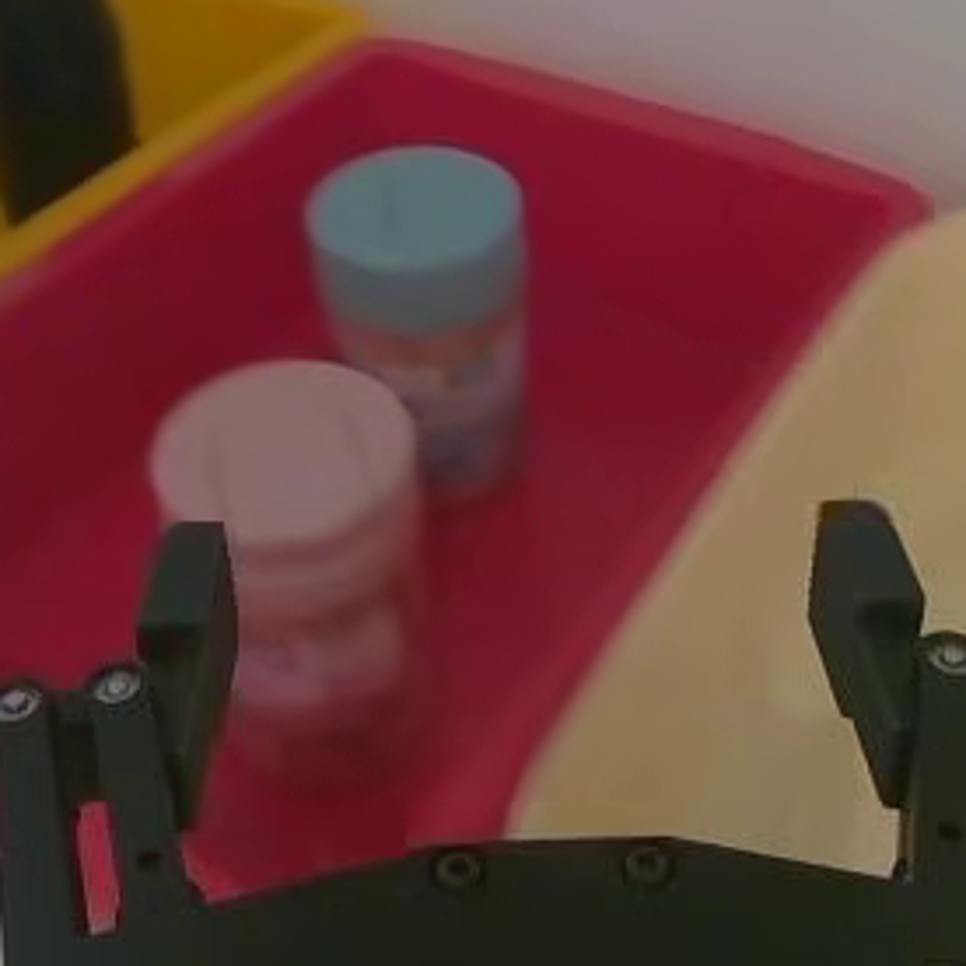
From this photo, how wide is the blue-grey lid? Roughly is fine.
Probably around 47 mm.

How far away from the viewer does the blue-grey lid sit? Roughly is fine.
I'd estimate 313 mm.

distance the blue-grey lid at (x=418, y=225) and the pink-lidded jar at (x=295, y=453)
Roughly is fine.
It comes to 75 mm.

